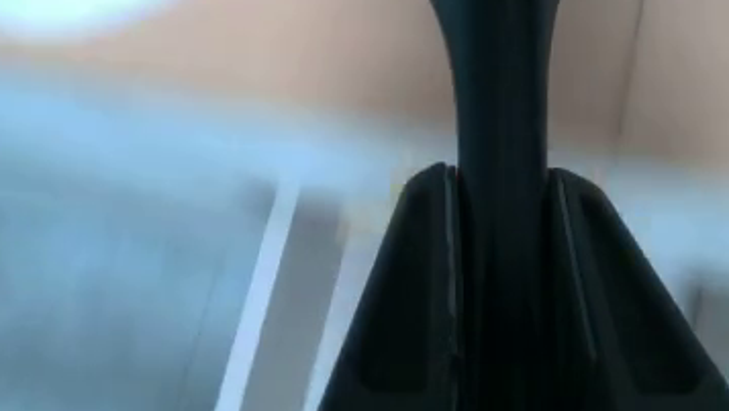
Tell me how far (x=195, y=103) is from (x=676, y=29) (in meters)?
0.164

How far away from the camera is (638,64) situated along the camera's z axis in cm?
20.7

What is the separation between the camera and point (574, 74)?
8.31 inches

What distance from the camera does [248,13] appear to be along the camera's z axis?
23.6cm

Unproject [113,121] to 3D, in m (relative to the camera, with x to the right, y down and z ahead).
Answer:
(-0.088, -0.030, 0.253)

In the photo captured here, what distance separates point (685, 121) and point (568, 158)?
0.038 metres

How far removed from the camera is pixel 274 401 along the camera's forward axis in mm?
520

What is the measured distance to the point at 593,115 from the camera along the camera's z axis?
207 millimetres

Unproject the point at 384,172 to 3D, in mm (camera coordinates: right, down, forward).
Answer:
(7, -11, 225)

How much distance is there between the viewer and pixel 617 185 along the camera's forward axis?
202 millimetres

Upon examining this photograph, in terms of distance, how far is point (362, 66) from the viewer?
231 mm

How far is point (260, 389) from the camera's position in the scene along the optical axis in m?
0.489

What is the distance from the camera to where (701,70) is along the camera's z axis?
20.2 cm

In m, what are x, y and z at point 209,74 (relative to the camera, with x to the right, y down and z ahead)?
(-0.052, -0.045, 0.238)
